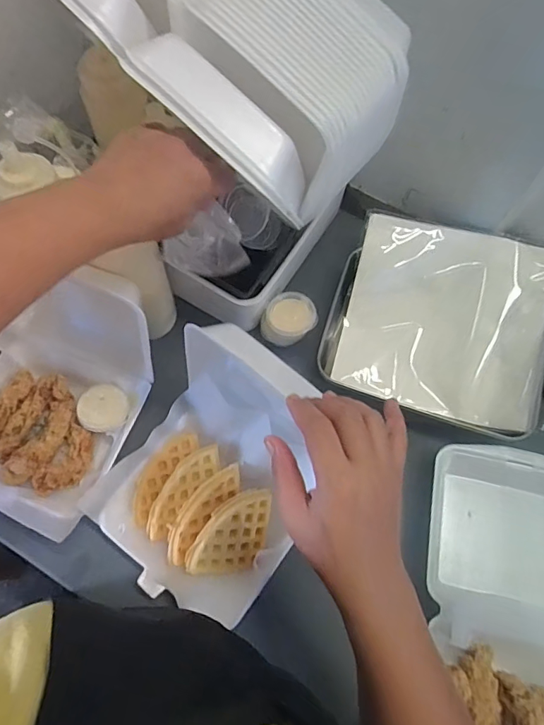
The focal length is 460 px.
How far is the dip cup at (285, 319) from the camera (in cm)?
56.6
